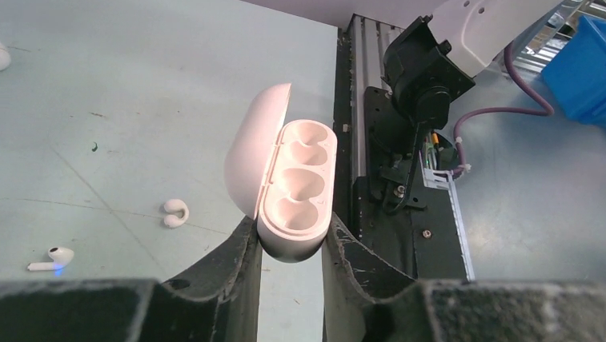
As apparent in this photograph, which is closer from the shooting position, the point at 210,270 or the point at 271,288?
the point at 210,270

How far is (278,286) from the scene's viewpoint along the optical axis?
0.310 meters

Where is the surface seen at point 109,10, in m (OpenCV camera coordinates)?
(-0.276, -0.228, 0.486)

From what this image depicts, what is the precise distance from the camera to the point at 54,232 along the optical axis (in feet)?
0.954

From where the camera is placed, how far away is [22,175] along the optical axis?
0.313 meters

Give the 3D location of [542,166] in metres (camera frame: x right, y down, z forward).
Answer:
(0.353, -0.006, 0.506)

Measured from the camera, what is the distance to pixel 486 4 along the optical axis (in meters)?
0.294

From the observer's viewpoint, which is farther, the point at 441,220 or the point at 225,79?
the point at 225,79

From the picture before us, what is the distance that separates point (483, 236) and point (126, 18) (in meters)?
0.551

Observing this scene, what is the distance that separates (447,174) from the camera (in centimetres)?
44.3

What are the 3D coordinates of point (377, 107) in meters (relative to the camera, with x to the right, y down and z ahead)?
(0.102, -0.088, 0.476)

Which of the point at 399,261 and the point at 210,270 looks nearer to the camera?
the point at 210,270

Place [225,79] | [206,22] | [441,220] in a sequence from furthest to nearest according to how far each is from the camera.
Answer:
[206,22] → [225,79] → [441,220]

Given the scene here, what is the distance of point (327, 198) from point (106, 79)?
1.297 feet

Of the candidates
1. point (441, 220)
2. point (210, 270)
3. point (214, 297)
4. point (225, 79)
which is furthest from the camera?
point (225, 79)

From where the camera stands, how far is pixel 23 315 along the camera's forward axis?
3.2 cm

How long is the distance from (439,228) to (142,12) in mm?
503

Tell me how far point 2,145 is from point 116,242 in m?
0.156

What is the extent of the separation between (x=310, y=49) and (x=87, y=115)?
329 millimetres

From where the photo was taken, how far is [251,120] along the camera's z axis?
12.3 centimetres

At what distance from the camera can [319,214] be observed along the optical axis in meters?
0.113

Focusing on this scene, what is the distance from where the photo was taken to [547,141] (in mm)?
547

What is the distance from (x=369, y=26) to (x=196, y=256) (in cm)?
51.7
